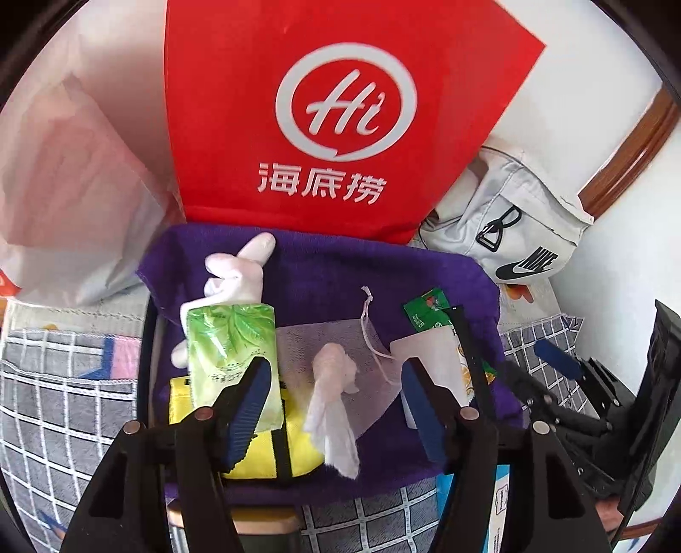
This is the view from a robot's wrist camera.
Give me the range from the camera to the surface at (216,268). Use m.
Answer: Its depth is about 0.181 metres.
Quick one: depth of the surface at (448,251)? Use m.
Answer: Close to 0.286 metres.
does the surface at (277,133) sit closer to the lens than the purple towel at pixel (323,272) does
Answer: Yes
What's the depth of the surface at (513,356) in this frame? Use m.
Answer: Looks like 0.282 metres.
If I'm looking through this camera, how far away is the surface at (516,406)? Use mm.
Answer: About 207 millimetres from the camera.
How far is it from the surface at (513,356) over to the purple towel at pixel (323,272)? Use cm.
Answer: My estimate is 26.9 centimetres.
